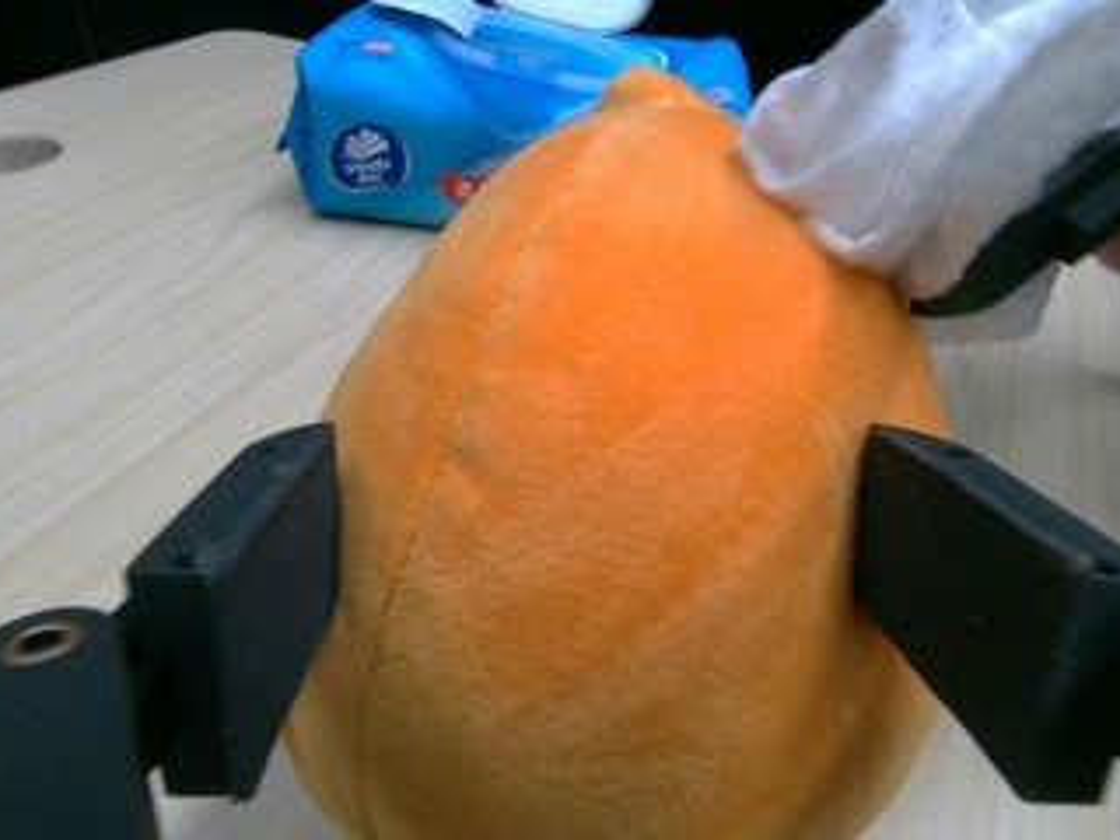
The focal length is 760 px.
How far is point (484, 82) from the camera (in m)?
0.305
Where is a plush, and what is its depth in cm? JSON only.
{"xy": [607, 670], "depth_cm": 7.5}
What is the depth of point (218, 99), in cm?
45.5
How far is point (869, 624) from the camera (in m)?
0.090
